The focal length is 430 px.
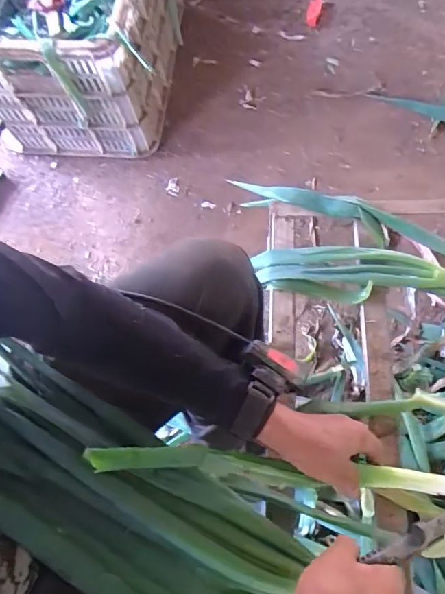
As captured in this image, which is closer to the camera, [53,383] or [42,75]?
[53,383]

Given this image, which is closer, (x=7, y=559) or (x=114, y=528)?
(x=7, y=559)

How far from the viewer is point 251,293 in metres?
0.481

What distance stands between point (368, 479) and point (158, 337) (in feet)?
0.956

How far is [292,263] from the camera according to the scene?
72.4 cm

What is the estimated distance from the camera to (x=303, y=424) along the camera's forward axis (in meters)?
0.406

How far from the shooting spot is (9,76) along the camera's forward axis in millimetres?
1031

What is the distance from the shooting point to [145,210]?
1147 millimetres

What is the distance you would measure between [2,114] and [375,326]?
1024 millimetres

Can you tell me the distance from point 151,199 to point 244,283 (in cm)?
75.4

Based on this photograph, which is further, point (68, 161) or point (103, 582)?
point (68, 161)

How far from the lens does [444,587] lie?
23.73 inches

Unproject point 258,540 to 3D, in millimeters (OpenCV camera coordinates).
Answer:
(40, 262, 431)

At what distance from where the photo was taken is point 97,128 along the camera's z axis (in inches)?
44.98

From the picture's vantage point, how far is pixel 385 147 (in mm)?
1147

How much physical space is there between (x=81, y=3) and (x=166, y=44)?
301mm

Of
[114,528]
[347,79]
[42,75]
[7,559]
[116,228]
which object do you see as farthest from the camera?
[347,79]

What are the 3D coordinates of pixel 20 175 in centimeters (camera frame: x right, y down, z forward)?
(-52.7, -31.0, 124.2)

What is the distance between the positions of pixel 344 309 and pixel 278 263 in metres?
0.322

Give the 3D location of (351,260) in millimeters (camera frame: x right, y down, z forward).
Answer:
(219, -56, 705)

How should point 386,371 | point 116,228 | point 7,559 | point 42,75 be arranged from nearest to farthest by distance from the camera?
point 7,559 < point 386,371 < point 42,75 < point 116,228

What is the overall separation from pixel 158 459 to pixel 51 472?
0.368 ft

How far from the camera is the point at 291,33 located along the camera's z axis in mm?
1344
